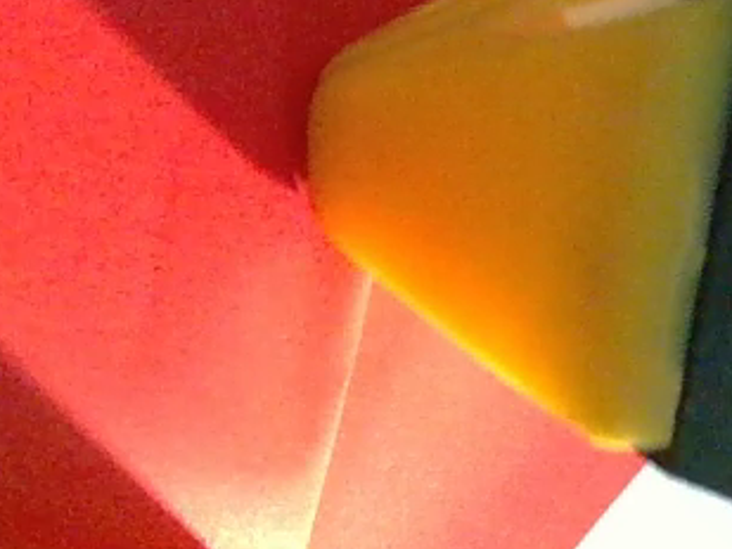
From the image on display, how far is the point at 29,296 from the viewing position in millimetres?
71

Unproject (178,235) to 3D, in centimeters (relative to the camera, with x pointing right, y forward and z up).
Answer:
(-1.6, 8.1, 0.3)

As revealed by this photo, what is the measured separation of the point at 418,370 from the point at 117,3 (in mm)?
52

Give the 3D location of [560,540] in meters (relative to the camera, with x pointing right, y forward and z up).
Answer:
(0.026, 0.131, -0.036)

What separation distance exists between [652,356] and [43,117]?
4.9 cm

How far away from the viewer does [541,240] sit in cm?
7.2

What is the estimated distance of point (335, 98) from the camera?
84mm

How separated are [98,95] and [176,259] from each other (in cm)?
1.6

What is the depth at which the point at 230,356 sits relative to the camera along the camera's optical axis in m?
0.09

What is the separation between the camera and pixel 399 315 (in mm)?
103

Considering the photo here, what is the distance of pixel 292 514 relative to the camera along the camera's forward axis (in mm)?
92

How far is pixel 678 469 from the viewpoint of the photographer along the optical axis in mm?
73

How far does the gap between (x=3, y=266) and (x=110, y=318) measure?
10 millimetres

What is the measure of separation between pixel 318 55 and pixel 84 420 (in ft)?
0.13

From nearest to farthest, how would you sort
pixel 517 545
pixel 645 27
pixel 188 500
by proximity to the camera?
1. pixel 645 27
2. pixel 188 500
3. pixel 517 545

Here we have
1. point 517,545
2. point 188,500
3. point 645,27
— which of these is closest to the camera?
point 645,27

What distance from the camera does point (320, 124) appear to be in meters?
0.09

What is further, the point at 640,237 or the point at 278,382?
the point at 278,382

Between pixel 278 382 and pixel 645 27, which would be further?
pixel 278 382

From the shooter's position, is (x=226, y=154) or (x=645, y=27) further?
(x=226, y=154)

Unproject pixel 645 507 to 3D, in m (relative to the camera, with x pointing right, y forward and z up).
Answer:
(0.042, 0.149, -0.036)

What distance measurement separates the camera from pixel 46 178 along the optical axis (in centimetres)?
7.2

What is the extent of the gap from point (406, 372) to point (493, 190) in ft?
0.12
